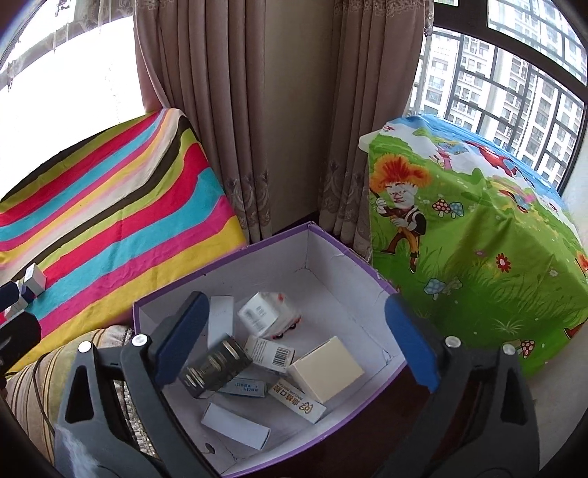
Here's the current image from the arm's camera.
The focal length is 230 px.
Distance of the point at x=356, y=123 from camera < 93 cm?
yep
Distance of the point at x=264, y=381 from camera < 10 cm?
nope
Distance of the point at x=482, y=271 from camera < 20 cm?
nope
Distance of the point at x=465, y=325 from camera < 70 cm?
yep
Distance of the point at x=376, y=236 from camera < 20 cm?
nope
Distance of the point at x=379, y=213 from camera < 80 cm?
yep
